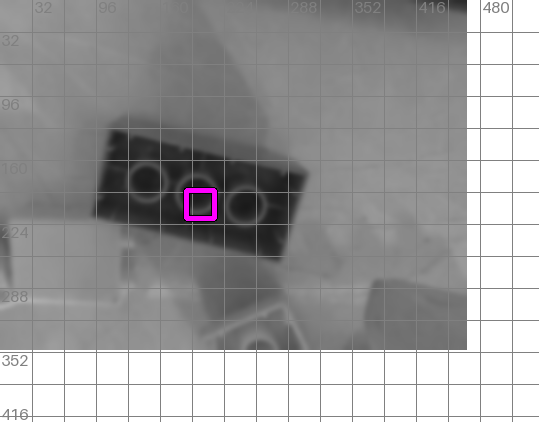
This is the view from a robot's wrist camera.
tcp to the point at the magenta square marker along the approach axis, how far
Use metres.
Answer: 0.045 m ahead.
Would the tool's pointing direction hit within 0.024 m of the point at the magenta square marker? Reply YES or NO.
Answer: YES
